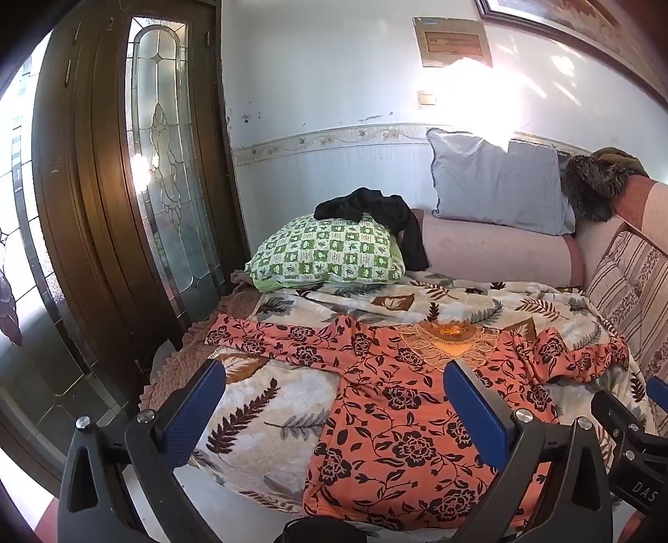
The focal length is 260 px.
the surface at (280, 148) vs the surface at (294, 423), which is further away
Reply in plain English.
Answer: Looking at the surface at (280, 148) and the surface at (294, 423), the one further back is the surface at (280, 148).
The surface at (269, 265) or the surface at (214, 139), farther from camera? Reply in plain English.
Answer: Of the surface at (269, 265) and the surface at (214, 139), the one sitting further away is the surface at (214, 139).
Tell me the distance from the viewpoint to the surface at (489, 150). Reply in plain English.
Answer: The distance from the camera to the surface at (489, 150) comes out to 751 mm.
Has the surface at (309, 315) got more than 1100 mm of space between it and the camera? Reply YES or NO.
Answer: NO
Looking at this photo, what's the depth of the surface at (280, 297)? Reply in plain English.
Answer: The range from the camera to the surface at (280, 297) is 854 mm.
